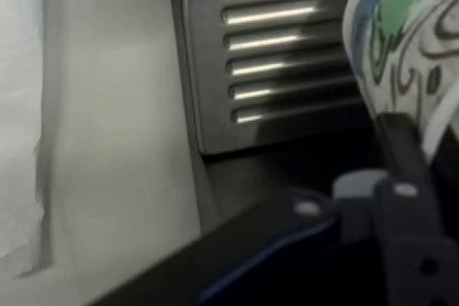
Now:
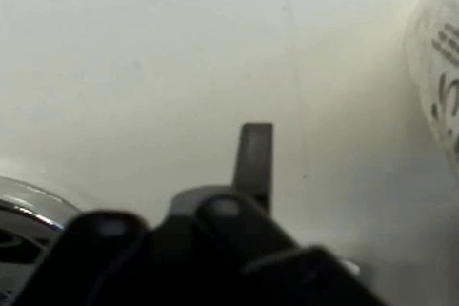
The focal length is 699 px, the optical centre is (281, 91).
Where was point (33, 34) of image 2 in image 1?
out of view
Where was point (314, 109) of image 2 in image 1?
out of view
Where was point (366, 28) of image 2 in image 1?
out of view
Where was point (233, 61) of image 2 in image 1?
out of view
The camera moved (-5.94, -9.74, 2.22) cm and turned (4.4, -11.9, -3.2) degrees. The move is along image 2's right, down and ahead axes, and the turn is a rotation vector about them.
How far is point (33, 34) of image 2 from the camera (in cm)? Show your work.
In image 1: out of view, so can't triangulate
Depth by eye ≈ 24.3 cm
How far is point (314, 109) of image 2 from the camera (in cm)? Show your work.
In image 1: out of view, so can't triangulate
Depth by eye ≈ 25.7 cm
